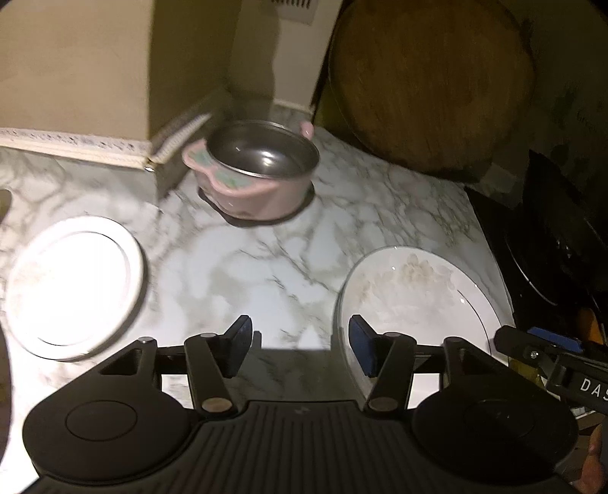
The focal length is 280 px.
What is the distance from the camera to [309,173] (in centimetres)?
28.1

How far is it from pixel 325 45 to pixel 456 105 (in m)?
0.24

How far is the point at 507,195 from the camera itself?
56.1 centimetres

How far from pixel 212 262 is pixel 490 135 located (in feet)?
1.73

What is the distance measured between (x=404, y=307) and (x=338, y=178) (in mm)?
219

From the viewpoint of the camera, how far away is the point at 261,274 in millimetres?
272

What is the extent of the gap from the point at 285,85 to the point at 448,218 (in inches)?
13.37

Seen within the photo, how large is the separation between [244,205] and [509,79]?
0.49 m

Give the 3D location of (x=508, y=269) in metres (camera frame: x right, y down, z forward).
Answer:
(0.318, 0.028, 0.356)

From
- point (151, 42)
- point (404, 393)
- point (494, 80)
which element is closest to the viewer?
point (404, 393)

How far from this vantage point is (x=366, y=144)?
49.0 cm

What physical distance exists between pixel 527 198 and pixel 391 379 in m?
0.52

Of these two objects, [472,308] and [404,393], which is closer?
[404,393]

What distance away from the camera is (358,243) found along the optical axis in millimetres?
326

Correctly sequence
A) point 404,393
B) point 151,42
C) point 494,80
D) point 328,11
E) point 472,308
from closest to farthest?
point 404,393, point 151,42, point 472,308, point 328,11, point 494,80

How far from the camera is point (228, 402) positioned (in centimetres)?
6.1

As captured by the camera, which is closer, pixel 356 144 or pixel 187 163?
pixel 187 163

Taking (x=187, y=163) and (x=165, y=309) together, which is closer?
(x=165, y=309)

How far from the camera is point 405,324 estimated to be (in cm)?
25.6

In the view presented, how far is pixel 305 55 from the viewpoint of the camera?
14.60 inches

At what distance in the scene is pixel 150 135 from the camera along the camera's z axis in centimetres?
24.9

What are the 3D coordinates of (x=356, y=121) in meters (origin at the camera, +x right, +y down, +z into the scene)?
(0.094, -0.224, 0.452)

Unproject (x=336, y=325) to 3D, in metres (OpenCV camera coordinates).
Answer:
(0.031, 0.066, 0.251)
